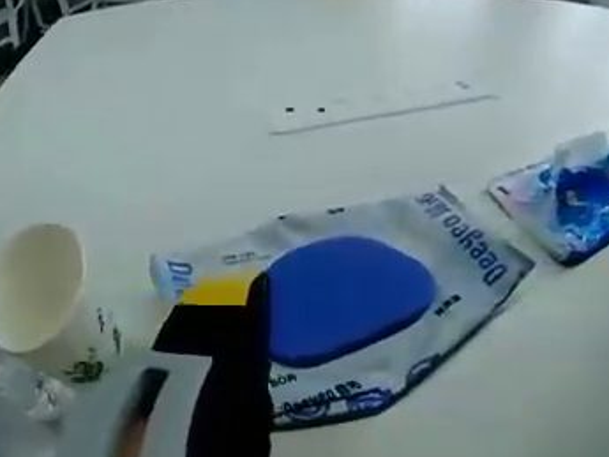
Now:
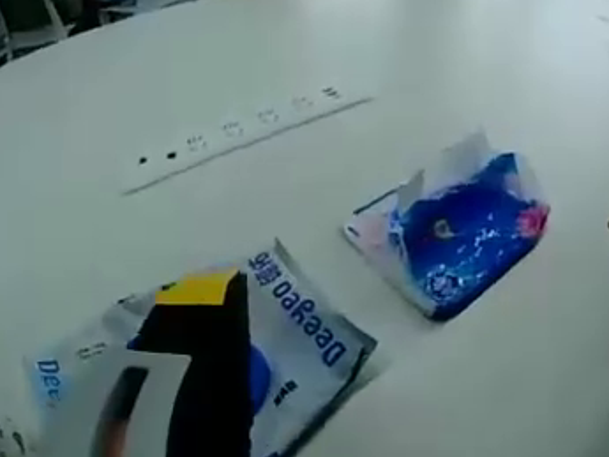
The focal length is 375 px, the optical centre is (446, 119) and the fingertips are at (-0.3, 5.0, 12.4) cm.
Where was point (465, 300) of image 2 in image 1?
[587, 253]
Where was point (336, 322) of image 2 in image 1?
[502, 247]
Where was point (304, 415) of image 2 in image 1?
[466, 323]
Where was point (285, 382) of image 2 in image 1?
[449, 295]
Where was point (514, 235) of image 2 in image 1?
out of view
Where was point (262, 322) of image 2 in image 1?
[429, 246]
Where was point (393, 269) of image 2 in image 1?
[532, 223]
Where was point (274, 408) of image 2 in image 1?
[436, 317]
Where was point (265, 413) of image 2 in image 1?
[425, 322]
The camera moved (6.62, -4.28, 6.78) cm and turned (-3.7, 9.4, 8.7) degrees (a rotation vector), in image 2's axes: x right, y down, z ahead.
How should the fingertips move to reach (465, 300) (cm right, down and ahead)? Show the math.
Match in image 1: (587, 253)
Lens distortion: large, but it has little effect on this depth
Corrected for the turn = (587, 253) rotated by (3.7, -9.4, -8.7) degrees = (534, 204)
Shift in y = 204 - 300 = -96 px
Pixels from centre = 204 - 119 = 85 px
Depth = (focal length * move down - pixels from centre * move ahead) / shift = (375 * (-4.28) - 85 * 6.78) / (-96) = (-1605 - 576.3) / (-96) = -2181.3 / (-96) = 22.7 cm
Right of the camera ~ 1.2 cm
Down from the camera ~ 11.9 cm
From the fingertips = (right, down, depth) - fingertips = (1.2, 11.9, 22.7) - (-0.3, 5.0, 12.4) = (1.5, 6.9, 10.3) cm
If I closed now, would that point be between the fingertips? no
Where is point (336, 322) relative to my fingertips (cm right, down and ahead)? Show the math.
Match in image 1: (502, 247)
Lens distortion: too large to triangulate
Estimated depth ~ 17.4 cm
Right of the camera ~ -5.9 cm
Down from the camera ~ 10.8 cm
From the fingertips = (right, down, depth) - fingertips = (-5.9, 10.8, 17.4) - (-0.3, 5.0, 12.4) = (-5.6, 5.8, 5.0) cm
If I closed now, would that point be between the fingertips? no
